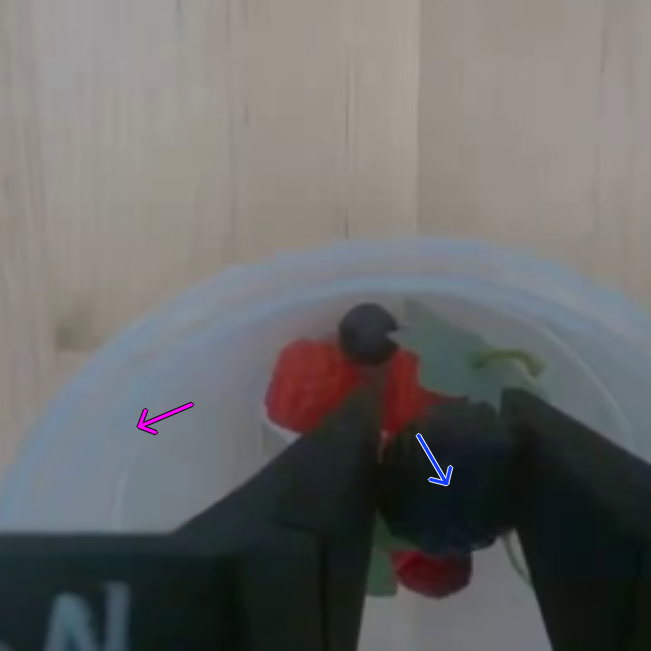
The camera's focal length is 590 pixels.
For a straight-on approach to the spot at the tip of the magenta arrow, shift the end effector 77 mm left and 24 mm down.
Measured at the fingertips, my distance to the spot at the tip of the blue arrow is 22 mm.
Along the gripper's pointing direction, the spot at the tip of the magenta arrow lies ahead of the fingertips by 40 mm.
